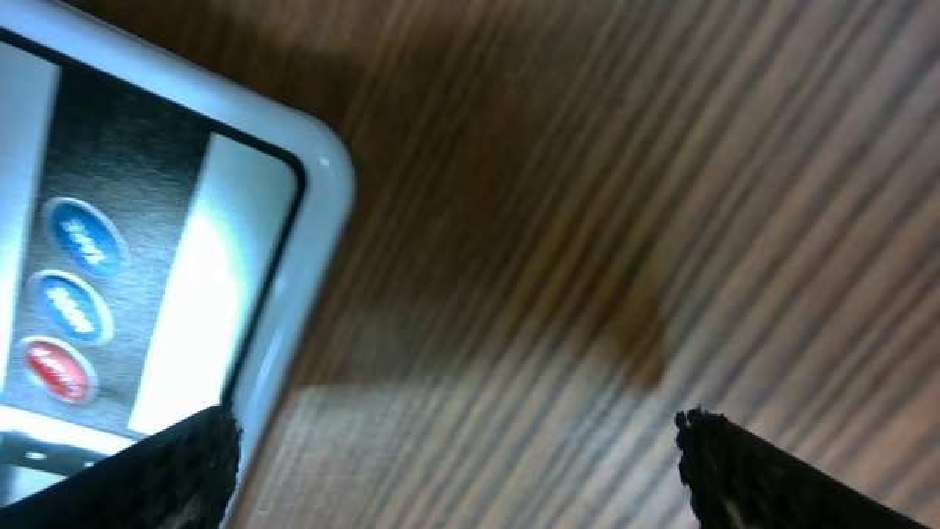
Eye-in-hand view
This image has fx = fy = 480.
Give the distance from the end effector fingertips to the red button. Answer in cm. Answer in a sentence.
The separation between the fingertips and the red button measures 7.9 centimetres.
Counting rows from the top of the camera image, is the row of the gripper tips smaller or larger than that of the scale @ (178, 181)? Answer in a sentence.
The row number is larger for the gripper tips.
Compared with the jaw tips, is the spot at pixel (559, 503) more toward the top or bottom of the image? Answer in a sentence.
The spot at pixel (559, 503) is nearer the bottom of the image than the jaw tips.
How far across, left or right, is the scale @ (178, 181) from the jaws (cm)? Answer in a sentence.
The sideways correction needed to align the end effector with the scale is 4.8 centimetres left.
